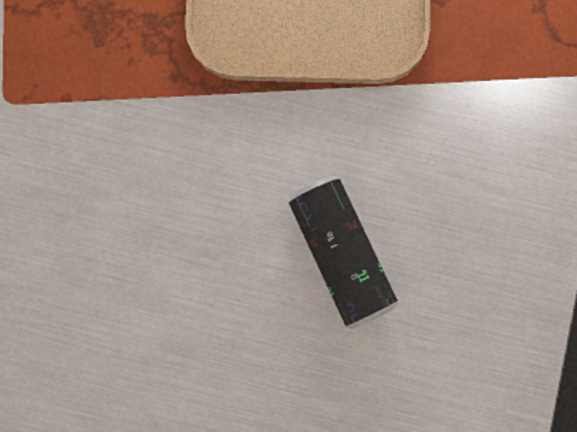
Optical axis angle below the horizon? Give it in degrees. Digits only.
84
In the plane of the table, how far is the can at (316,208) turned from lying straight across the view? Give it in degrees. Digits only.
65
